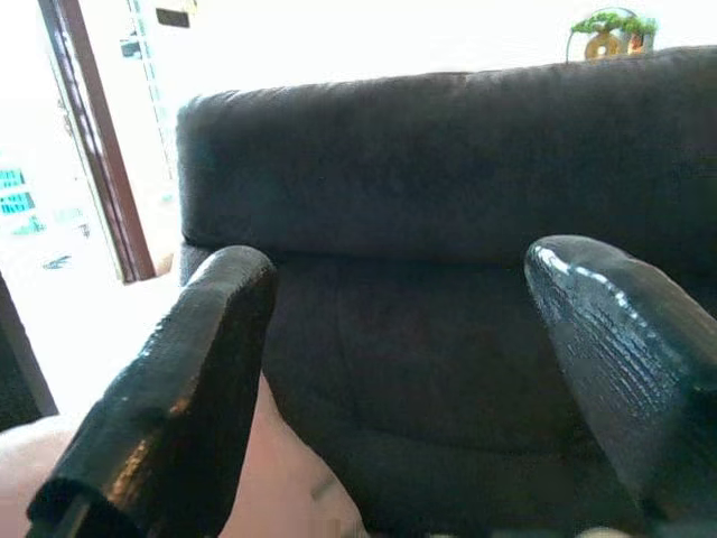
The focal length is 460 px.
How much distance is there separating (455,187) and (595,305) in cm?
38.2

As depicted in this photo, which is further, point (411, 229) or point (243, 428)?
point (411, 229)

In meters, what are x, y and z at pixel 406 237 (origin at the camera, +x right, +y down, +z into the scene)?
(0.048, -0.029, 0.473)

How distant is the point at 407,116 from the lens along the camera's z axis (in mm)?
459

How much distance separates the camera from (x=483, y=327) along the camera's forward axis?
1.500 feet

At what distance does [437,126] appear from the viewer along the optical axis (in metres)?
0.445

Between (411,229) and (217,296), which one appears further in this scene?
(411,229)

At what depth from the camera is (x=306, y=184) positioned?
0.505 meters

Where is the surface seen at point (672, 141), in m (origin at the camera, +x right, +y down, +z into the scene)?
(0.258, -0.101, 0.373)

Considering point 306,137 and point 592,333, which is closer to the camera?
point 592,333

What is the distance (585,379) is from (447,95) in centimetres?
42.1

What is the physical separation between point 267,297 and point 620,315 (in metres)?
0.064

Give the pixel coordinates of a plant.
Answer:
(635, 25)

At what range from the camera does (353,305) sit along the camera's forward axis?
0.512 m

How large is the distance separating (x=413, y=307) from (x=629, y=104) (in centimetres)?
27.0

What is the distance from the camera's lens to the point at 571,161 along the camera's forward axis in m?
0.401

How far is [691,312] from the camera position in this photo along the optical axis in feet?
0.203

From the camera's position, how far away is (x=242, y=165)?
1.760ft
